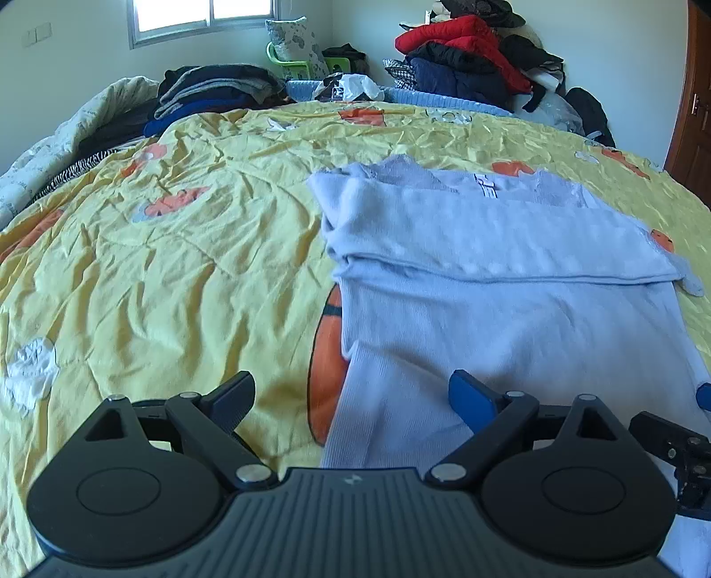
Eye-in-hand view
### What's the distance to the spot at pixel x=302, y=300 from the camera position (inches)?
Close to 8.1 inches.

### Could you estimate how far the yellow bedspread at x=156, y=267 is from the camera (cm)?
Around 23.1 centimetres.

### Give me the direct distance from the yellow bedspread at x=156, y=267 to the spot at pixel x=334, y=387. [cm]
Around 17.6 centimetres.

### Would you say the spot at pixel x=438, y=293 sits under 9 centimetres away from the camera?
No

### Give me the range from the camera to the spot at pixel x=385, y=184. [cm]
It's roughly 29.0 centimetres from the lens.

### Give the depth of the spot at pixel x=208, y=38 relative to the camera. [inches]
Roughly 59.1 inches.

